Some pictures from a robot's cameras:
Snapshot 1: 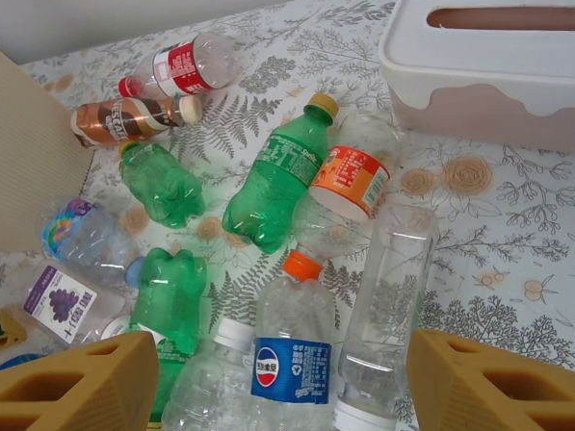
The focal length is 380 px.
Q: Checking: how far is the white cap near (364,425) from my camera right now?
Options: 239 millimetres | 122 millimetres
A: 239 millimetres
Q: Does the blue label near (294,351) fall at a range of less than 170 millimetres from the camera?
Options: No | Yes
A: No
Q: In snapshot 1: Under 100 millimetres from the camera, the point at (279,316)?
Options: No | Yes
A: No
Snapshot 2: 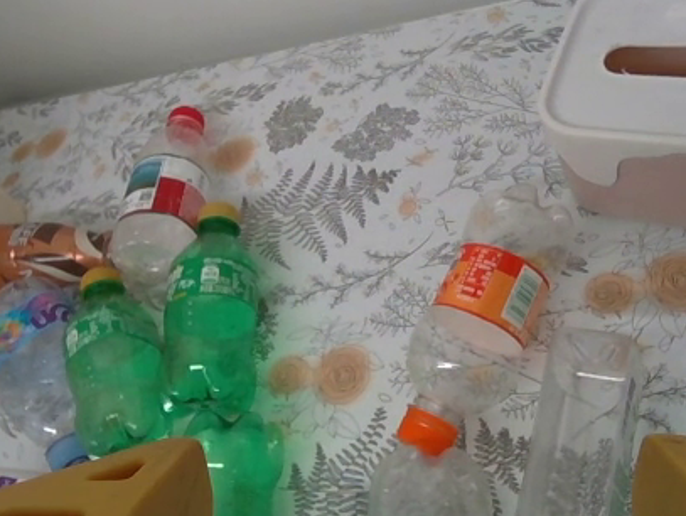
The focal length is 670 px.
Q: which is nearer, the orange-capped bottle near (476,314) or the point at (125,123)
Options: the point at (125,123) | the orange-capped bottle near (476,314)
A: the orange-capped bottle near (476,314)
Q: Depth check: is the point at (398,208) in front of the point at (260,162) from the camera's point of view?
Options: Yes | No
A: Yes
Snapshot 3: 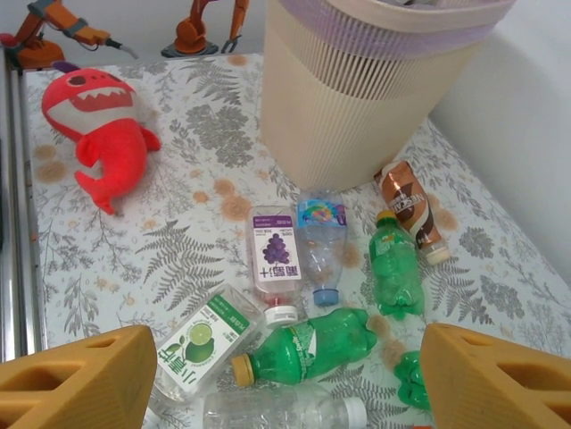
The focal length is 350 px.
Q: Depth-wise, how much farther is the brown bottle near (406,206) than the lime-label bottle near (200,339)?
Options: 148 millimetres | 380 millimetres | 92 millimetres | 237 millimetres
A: 148 millimetres
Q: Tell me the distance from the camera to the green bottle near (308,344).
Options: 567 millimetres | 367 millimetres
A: 367 millimetres
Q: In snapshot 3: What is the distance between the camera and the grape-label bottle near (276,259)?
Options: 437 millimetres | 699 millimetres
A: 437 millimetres
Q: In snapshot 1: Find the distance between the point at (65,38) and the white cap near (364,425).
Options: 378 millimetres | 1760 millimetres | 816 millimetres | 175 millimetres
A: 816 millimetres
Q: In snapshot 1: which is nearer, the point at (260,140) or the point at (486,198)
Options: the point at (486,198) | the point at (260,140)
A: the point at (486,198)
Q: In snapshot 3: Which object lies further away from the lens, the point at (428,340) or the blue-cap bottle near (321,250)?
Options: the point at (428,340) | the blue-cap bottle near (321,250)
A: the blue-cap bottle near (321,250)
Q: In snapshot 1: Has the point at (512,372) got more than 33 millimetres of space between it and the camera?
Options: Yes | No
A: Yes
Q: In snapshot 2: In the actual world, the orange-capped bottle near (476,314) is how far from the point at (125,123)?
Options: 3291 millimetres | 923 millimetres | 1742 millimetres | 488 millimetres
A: 488 millimetres
